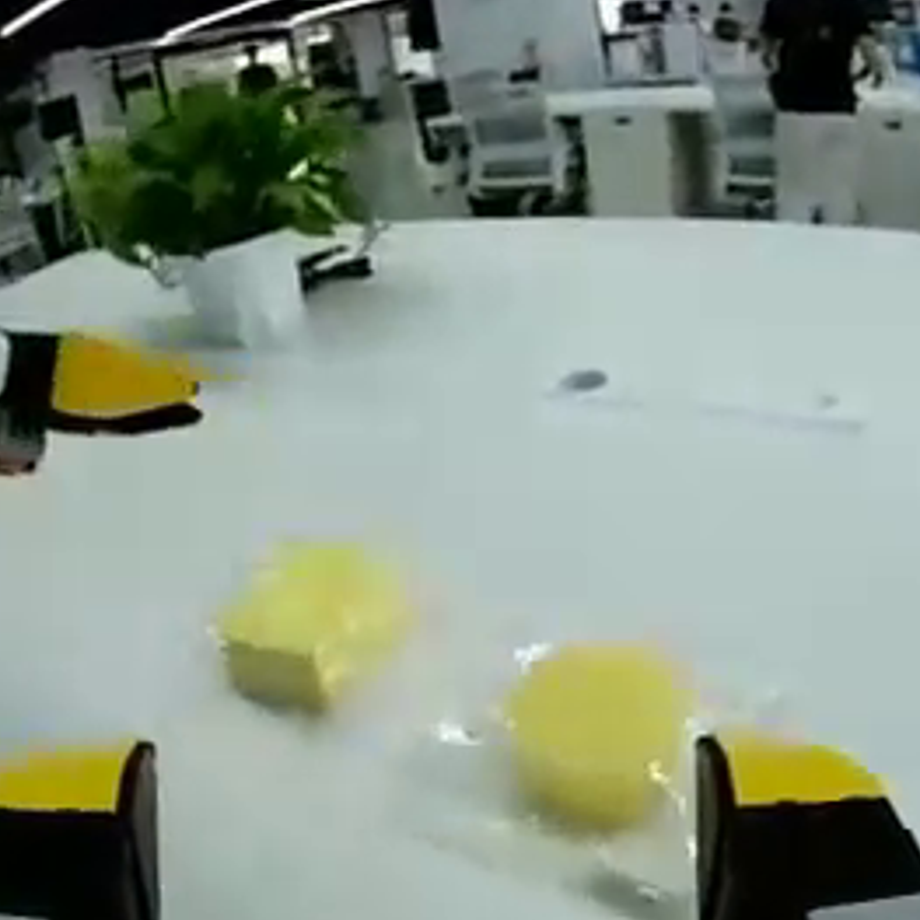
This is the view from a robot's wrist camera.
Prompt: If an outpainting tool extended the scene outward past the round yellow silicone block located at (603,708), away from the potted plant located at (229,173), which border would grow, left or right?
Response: right

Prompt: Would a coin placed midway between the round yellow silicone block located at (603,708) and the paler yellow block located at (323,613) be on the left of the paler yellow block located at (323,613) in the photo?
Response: no

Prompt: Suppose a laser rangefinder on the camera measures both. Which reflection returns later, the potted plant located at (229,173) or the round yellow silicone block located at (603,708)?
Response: the potted plant

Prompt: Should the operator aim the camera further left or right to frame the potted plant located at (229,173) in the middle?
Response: left

